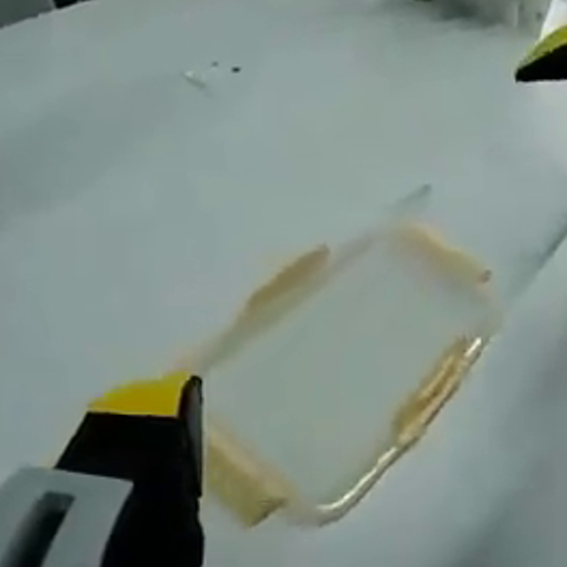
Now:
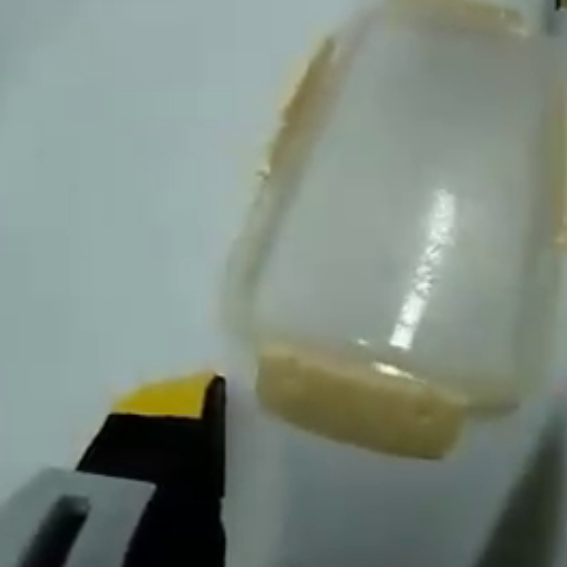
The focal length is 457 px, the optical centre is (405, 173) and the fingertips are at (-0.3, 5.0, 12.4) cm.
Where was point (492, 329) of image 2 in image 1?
[324, 467]
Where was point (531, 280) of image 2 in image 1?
[370, 454]
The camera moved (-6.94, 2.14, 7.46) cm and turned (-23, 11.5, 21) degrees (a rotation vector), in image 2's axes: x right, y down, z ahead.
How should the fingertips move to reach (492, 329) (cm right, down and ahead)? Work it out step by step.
Match in image 1: (324, 467)
Lens distortion: large, but it mostly cancels out here
Corrected for the turn = (324, 467) rotated by (23, -11.5, -21) degrees = (315, 283)
Shift in x = 315 - 492 = -177 px
Pixels from centre = 315 - 405 = -90 px
Depth = (focal length * move right - pixels from centre * move ahead) / shift = (457 * (-6.94) - (-90) * 7.46) / (-177) = (-3171.58 - (-671.4)) / (-177) = -2500.18 / (-177) = 14.1 cm
Right of the camera ≈ 2.9 cm
Down from the camera ≈ 5.1 cm
From the fingertips = (right, down, depth) - fingertips = (2.9, 5.1, 14.1) - (-0.3, 5.0, 12.4) = (3.2, 0.1, 1.7) cm
Would the fingertips close on that exact spot? no
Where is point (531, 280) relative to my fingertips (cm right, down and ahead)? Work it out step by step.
Match in image 1: (370, 454)
Lens distortion: large, but it mostly cancels out here
Corrected for the turn = (370, 454) rotated by (23, -11.5, -21) degrees = (348, 258)
Shift in x = 348 - 531 = -183 px
Pixels from centre = 348 - 405 = -57 px
Depth = (focal length * move right - pixels from centre * move ahead) / shift = (457 * (-6.94) - (-57) * 7.46) / (-183) = (-3171.58 - (-425.22)) / (-183) = -2746.36 / (-183) = 15.0 cm
Right of the camera ≈ 4.4 cm
Down from the camera ≈ 3.7 cm
From the fingertips = (right, down, depth) - fingertips = (4.4, 3.7, 15.0) - (-0.3, 5.0, 12.4) = (4.7, -1.3, 2.6) cm
Would the fingertips close on that exact spot? no
